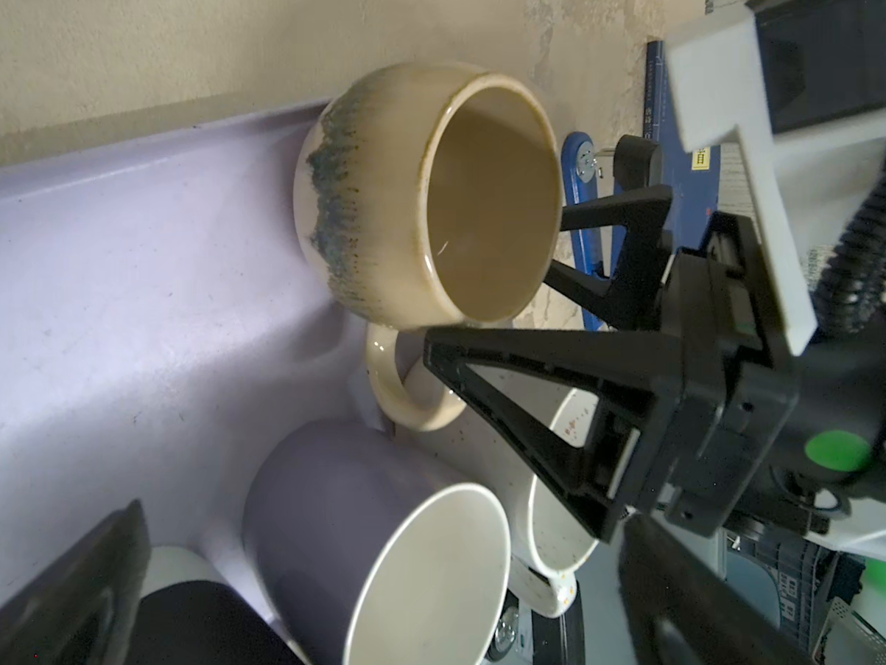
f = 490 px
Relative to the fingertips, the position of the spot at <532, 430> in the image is higher.
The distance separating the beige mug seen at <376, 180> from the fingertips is 3.8 in.
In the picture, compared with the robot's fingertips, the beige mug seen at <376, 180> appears higher.
